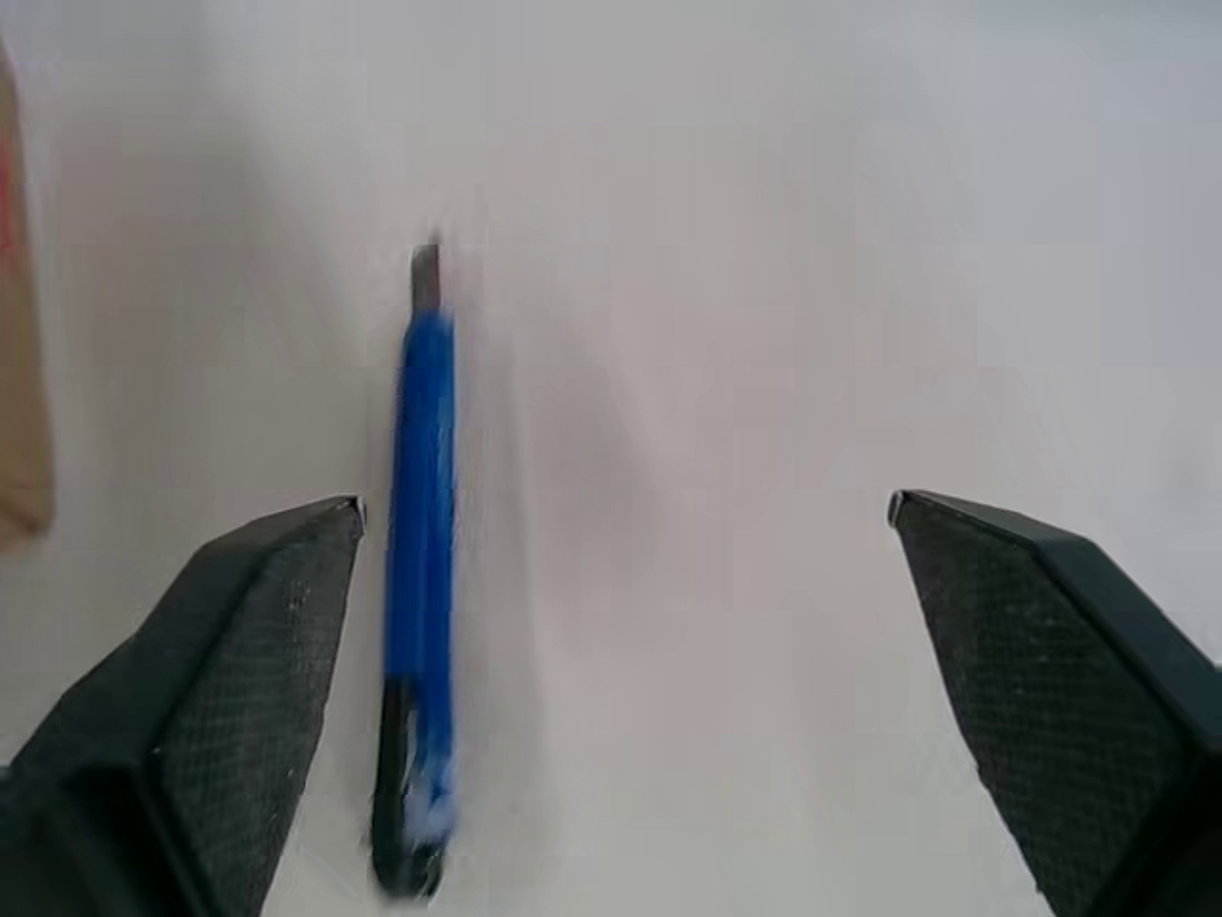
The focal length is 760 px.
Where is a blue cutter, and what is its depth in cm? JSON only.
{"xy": [422, 575], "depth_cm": 16.4}
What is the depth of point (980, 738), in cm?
8.0
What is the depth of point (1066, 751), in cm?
6.7
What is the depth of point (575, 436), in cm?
18.5
